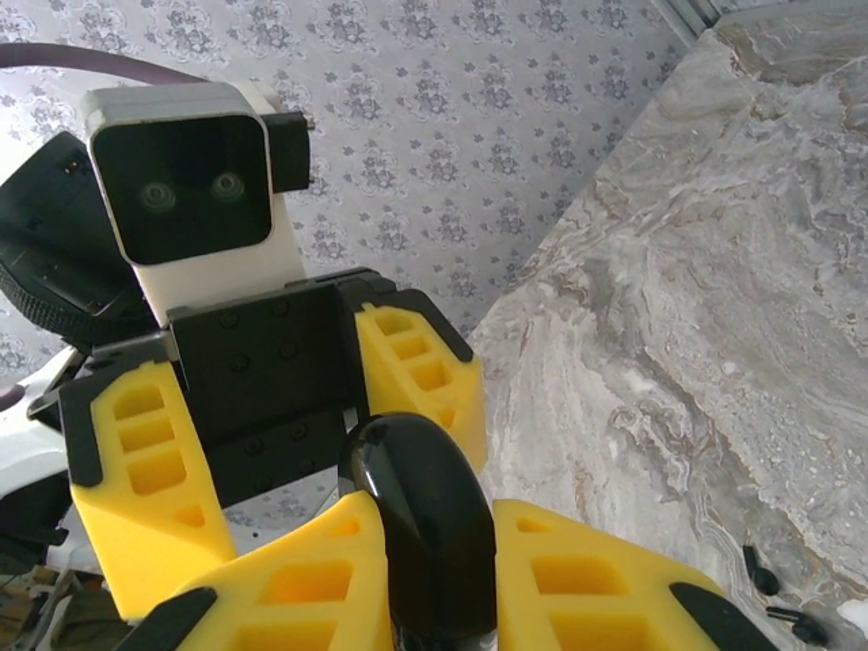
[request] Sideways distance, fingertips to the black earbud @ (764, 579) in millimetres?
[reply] 196mm to the right.
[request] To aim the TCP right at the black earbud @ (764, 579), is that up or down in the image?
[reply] Down.
